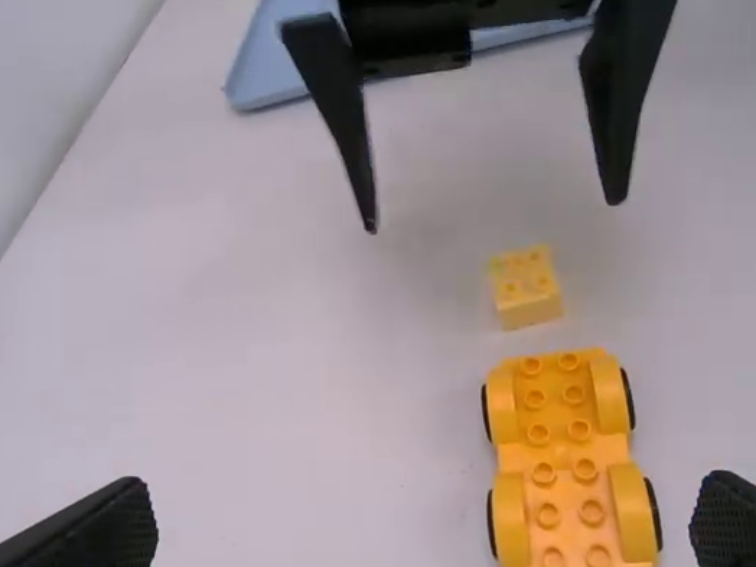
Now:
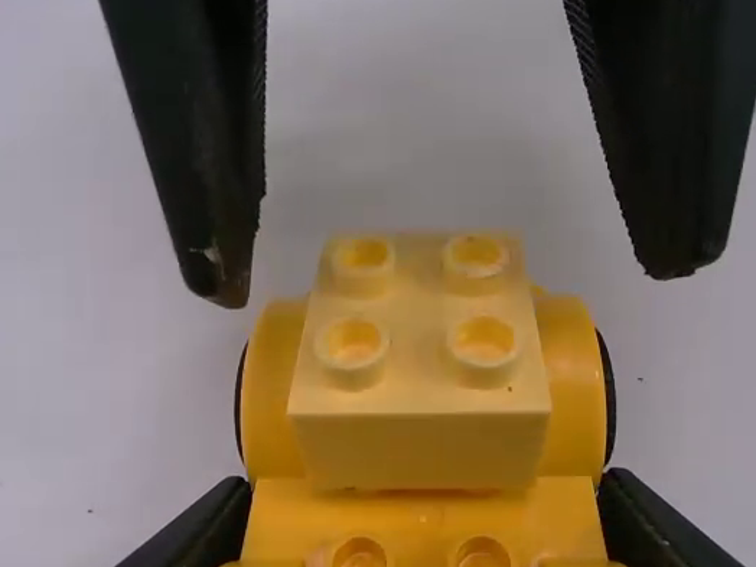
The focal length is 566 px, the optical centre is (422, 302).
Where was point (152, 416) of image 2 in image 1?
[435, 417]
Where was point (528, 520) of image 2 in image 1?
[601, 455]
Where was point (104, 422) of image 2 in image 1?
[414, 420]
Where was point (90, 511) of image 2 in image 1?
[419, 458]
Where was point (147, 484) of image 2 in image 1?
[440, 446]
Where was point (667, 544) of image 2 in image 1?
on the gripper
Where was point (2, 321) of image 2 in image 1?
[352, 373]
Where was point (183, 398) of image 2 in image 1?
[447, 409]
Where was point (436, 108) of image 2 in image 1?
[552, 227]
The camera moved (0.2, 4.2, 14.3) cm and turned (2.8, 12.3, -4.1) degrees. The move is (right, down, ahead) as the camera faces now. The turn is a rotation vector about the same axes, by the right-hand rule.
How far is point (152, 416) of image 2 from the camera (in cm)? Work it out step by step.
In image 1: (435, 417)
Lens distortion: small
Without the rotation = (435, 417) rotated by (-2.8, -12.3, 4.1) degrees = (302, 445)
Disparity in x = 302 - 152 = 150 px
Pixels from centre = 302 - 422 = -120 px
Depth = (focal length * move right - pixels from centre * move ahead) / disparity = (566 * 0.2 - (-120) * 14.3) / 150 = (113.2 - (-1716)) / 150 = 1829.2 / 150 = 12.2 cm
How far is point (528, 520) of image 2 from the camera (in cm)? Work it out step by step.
In image 1: (601, 455)
Lens distortion: small
Without the rotation = (601, 455) rotated by (-2.8, -12.3, 4.1) degrees = (464, 486)
Disparity in x = 464 - 528 = -64 px
Pixels from centre = 464 - 422 = 42 px
Depth = (focal length * move right - pixels from centre * move ahead) / disparity = (566 * 0.2 - 42 * 14.3) / (-64) = (113.2 - 600.6) / (-64) = -487.4 / (-64) = 7.6 cm
